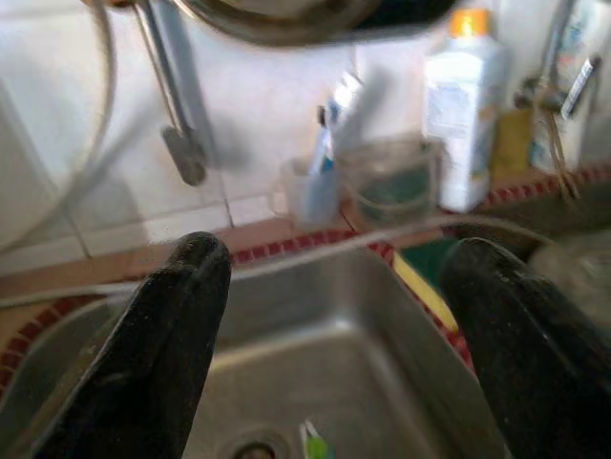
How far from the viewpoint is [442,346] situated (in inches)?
13.16

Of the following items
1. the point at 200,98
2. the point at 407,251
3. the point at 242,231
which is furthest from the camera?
the point at 242,231

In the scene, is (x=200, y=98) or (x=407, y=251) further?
(x=200, y=98)

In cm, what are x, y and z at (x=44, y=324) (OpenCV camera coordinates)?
(-27.4, 10.0, 39.3)

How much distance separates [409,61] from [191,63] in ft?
0.853

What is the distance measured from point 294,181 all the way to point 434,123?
0.180 m

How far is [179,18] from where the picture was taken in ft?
1.275

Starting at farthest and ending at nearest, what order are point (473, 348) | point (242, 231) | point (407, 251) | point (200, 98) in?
point (242, 231), point (200, 98), point (407, 251), point (473, 348)

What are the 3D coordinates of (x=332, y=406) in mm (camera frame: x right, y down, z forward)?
(27, 206, 442)

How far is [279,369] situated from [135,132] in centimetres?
33.3

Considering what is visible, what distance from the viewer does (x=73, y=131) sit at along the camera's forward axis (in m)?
0.411

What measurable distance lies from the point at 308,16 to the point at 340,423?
427 millimetres

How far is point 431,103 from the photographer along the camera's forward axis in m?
0.449

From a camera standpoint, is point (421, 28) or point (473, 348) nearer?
point (473, 348)

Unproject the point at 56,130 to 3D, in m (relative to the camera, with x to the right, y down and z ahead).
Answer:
(-0.270, -0.104, 0.407)

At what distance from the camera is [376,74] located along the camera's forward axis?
471 mm

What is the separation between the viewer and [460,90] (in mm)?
419

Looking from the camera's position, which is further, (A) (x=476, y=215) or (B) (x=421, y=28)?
(A) (x=476, y=215)

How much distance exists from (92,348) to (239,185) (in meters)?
0.442

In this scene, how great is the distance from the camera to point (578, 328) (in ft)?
0.206

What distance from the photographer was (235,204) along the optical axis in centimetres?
50.2

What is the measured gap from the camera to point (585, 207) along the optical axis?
0.559 meters

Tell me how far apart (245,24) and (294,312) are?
33.3cm
